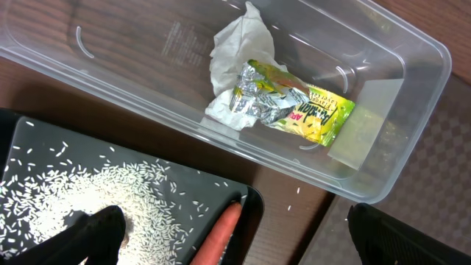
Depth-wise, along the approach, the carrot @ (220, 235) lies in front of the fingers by 11 cm.
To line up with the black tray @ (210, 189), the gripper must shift left.
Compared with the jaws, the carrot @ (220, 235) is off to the left.
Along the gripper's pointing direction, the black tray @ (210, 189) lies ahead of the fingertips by 14 cm.
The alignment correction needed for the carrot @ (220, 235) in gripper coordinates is 2 cm to the left and 14 cm down.
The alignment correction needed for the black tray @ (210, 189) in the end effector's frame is 3 cm to the left and 10 cm down.
